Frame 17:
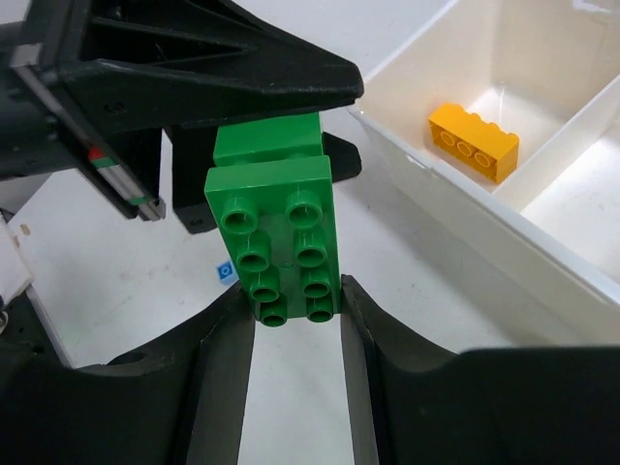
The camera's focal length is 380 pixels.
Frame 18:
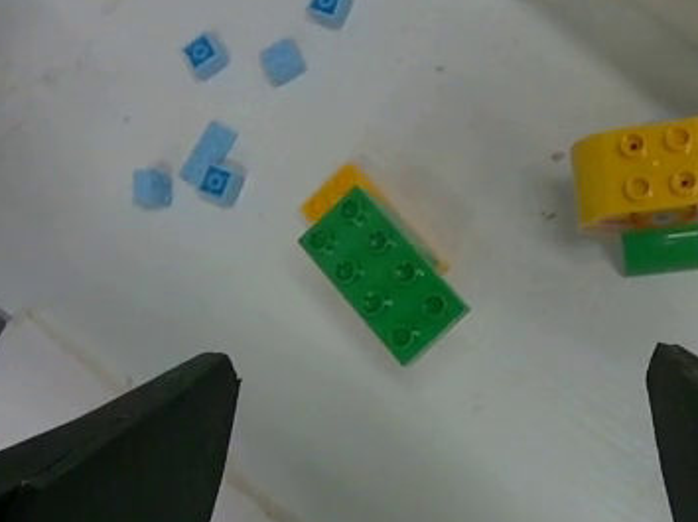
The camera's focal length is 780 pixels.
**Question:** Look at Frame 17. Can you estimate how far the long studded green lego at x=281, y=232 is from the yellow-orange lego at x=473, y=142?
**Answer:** 20.4 cm

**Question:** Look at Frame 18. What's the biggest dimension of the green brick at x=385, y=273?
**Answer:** 6.3 cm

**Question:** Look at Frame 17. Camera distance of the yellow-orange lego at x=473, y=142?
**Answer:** 25.9 cm

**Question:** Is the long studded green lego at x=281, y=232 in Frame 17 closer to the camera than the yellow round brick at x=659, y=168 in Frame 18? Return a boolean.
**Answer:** True

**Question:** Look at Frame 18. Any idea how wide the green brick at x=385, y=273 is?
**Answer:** 3.1 cm

